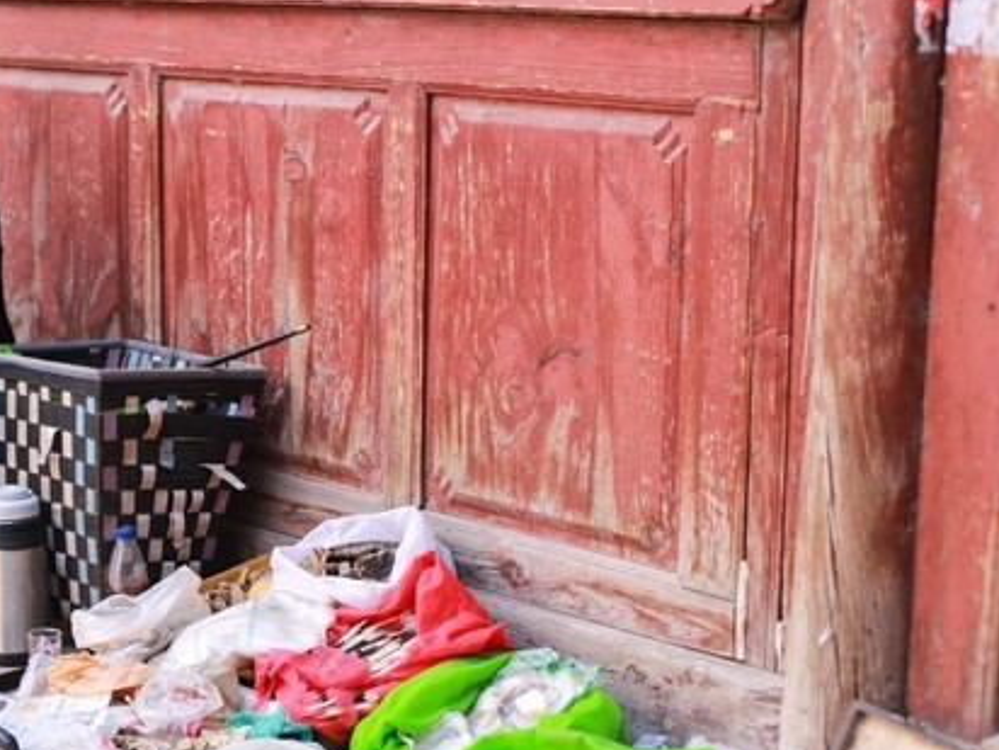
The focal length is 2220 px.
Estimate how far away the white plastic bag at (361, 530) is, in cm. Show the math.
Edge pixels: (269, 588), (451, 555)
True size ~ 40.1 cm
Apparent size = sqrt((451 - 269)**2 + (588 - 555)**2) = 185 px
Distance from the camera = focal length * true size / apparent size = 2220 * 40.1 / 185 = 481.2 cm
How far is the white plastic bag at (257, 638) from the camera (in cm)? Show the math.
Edge pixels: (164, 656), (333, 608)
True size ~ 37.3 cm
Apparent size = sqrt((333 - 164)**2 + (656 - 608)**2) = 176 px
Distance from the camera = focal length * true size / apparent size = 2220 * 37.3 / 176 = 470.5 cm
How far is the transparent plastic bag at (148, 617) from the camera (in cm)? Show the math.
Edge pixels: (76, 648), (204, 596)
True size ~ 30.4 cm
Apparent size = sqrt((204 - 76)**2 + (648 - 596)**2) = 138 px
Distance from the camera = focal length * true size / apparent size = 2220 * 30.4 / 138 = 489.0 cm
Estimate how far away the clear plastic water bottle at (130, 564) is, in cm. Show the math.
Edge pixels: (123, 522), (129, 596)
True size ~ 16.9 cm
Apparent size = sqrt((129 - 123)**2 + (596 - 522)**2) = 74 px
Distance from the camera = focal length * true size / apparent size = 2220 * 16.9 / 74 = 507.0 cm
